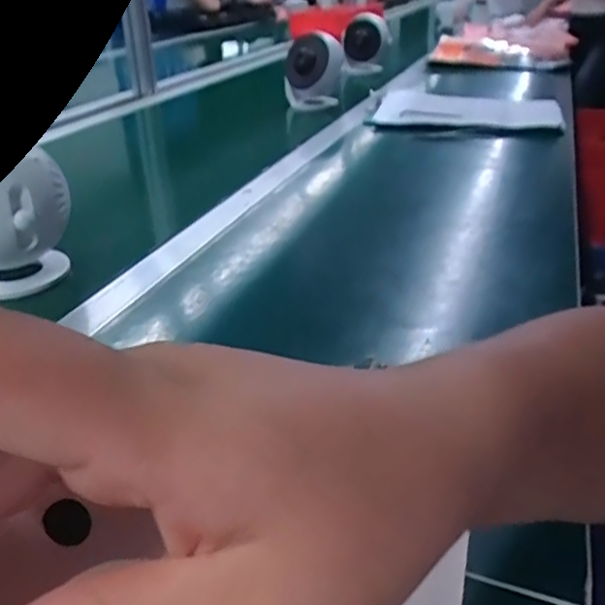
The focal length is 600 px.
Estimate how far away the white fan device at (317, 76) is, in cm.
111.5
